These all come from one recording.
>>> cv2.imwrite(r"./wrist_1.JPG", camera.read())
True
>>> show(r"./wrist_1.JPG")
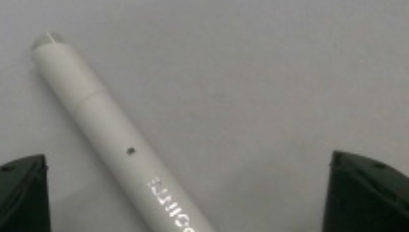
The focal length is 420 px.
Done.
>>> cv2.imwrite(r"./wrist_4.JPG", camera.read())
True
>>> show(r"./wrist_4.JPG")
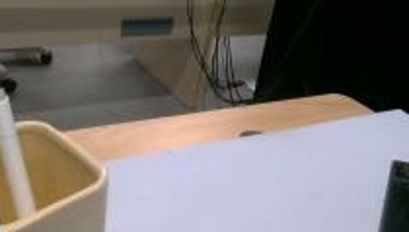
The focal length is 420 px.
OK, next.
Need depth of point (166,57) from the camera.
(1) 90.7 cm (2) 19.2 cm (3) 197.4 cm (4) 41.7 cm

3

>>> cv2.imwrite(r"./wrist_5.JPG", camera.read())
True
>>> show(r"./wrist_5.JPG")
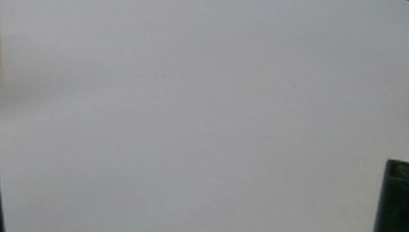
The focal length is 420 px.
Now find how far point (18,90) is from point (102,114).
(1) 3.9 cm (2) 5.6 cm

2

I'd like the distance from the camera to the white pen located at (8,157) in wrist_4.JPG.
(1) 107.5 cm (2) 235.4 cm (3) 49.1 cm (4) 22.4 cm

4

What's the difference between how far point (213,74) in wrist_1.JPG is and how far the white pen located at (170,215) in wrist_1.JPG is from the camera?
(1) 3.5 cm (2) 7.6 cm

1

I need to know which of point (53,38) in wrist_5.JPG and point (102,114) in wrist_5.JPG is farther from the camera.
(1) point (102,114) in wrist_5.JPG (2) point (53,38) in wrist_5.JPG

2

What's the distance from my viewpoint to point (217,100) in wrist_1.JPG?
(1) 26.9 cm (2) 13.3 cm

2

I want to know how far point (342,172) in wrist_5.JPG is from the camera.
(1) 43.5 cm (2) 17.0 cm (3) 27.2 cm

3

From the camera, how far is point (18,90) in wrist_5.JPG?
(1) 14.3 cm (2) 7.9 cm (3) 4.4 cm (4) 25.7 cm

4

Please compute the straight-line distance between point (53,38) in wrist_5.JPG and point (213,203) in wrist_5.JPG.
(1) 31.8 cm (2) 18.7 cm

2

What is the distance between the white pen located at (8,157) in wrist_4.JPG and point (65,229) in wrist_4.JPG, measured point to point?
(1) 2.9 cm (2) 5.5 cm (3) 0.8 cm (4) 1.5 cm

2

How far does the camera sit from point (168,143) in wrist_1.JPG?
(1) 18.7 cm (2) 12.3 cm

2

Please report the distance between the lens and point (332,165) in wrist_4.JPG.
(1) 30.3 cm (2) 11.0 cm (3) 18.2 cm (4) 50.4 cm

4

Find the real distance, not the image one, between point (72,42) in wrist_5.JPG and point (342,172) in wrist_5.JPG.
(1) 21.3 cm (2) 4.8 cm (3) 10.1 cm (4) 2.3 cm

1

